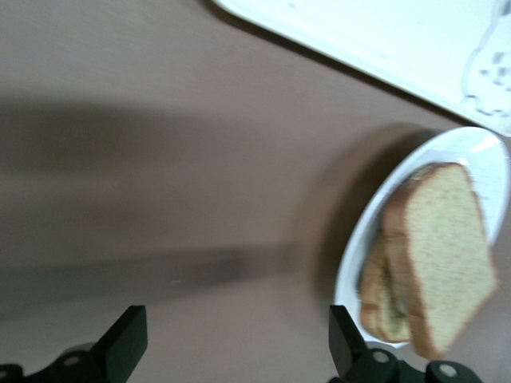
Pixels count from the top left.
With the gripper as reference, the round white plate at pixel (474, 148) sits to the right.
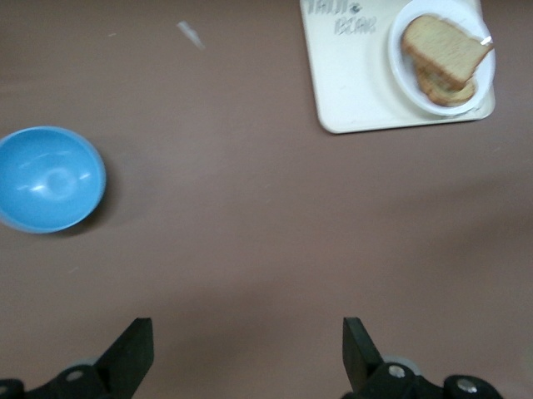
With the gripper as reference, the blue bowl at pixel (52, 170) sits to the left.
